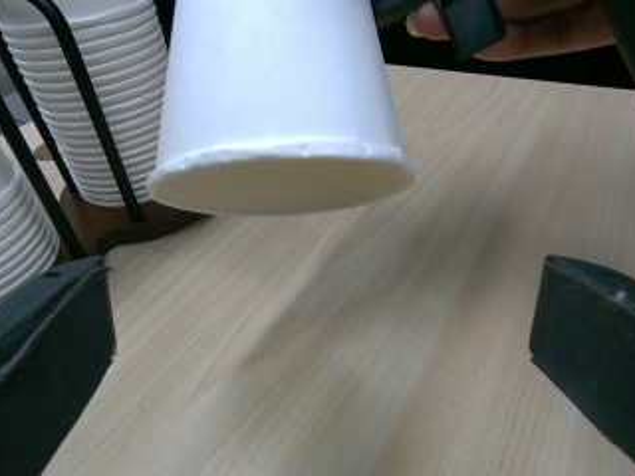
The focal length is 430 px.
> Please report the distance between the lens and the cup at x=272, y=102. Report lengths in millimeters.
Somewhere near 98 millimeters.
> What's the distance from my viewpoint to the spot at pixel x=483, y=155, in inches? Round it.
It's 11 inches away.
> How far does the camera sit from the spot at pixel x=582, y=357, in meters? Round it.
Around 0.08 meters.
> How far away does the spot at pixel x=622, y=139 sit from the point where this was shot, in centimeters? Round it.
I'd estimate 29 centimeters.
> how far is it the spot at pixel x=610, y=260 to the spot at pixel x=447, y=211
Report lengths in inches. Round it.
That's roughly 3 inches.
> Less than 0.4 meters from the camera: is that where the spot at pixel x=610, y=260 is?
yes
